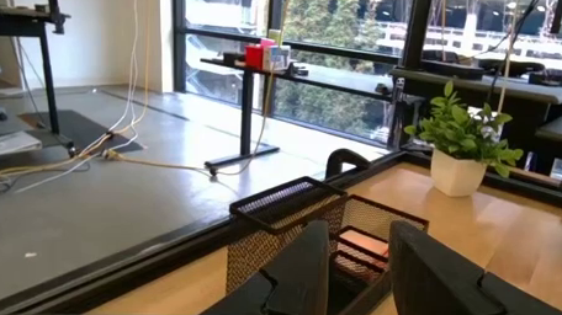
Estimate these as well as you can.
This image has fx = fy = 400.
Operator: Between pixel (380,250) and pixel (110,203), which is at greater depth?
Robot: pixel (110,203)
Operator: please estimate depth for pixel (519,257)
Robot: approx. 466 mm
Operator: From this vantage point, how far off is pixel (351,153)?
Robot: approx. 703 mm
